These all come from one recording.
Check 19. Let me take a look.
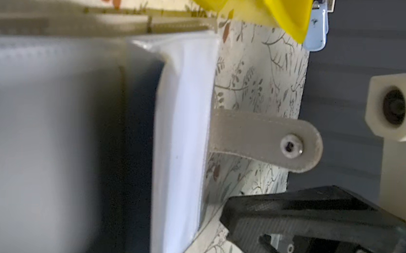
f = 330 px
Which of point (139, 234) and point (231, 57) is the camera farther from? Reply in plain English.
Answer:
Point (231, 57), by depth.
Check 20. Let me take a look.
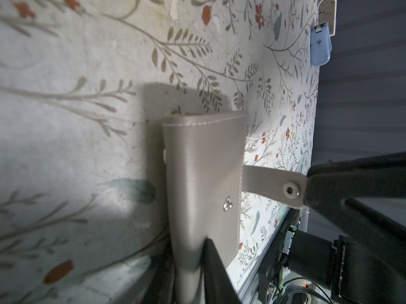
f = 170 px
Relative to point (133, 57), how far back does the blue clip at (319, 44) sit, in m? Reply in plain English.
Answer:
0.251 meters.
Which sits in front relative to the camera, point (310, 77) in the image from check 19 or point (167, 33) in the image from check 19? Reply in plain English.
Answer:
I'd say point (167, 33) in the image from check 19.
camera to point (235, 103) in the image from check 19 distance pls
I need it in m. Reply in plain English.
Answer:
Maybe 0.227 meters.
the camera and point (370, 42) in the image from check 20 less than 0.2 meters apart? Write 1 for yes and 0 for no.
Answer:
0
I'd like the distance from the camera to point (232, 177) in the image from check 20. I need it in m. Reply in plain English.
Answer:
Around 0.105 meters.
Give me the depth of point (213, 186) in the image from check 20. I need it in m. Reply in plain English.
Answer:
That's 0.084 meters.
